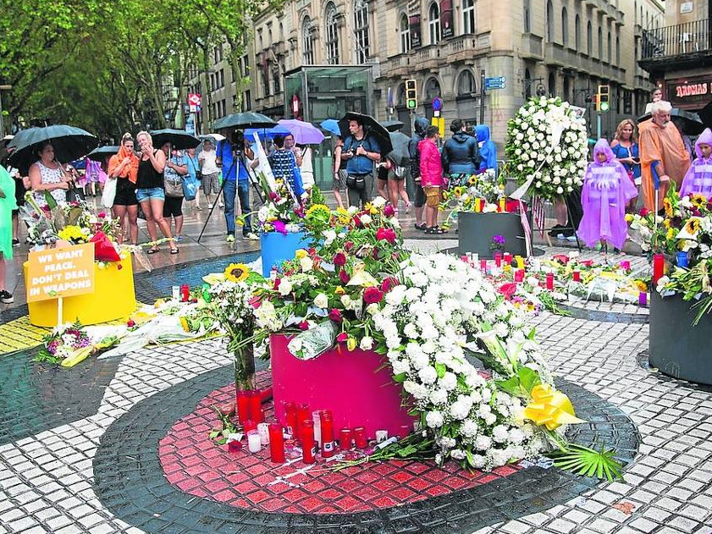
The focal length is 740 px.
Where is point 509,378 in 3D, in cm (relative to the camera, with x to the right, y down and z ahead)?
(79, 58, 389)

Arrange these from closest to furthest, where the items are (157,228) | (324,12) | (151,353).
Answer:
(151,353) < (157,228) < (324,12)

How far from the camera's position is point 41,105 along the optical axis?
168ft

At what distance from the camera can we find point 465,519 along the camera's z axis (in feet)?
10.9

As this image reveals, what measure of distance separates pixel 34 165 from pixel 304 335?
6.01 m

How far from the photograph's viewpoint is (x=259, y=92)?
6132 centimetres

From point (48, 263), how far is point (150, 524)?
4.12m

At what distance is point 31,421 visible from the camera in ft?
15.9

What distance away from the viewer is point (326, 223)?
4707 millimetres

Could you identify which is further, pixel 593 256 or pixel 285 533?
pixel 593 256

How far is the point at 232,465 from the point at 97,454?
2.83 feet

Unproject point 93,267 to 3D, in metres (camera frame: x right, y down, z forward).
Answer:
(-2.54, 0.00, 7.11)

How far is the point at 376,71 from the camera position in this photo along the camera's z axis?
41.0 m

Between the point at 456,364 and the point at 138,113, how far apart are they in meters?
49.2

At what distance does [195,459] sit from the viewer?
4.07 meters

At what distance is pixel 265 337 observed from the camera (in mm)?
4240

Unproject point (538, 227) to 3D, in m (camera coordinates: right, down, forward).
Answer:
(2.75, -0.60, 11.31)

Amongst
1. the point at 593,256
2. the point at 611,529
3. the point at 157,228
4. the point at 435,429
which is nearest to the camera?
the point at 611,529

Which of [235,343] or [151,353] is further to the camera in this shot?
[151,353]

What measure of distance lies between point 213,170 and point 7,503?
15.3 meters

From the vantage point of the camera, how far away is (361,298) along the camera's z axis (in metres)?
3.76

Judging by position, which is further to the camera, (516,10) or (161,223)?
(516,10)

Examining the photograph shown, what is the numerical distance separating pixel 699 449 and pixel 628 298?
365cm
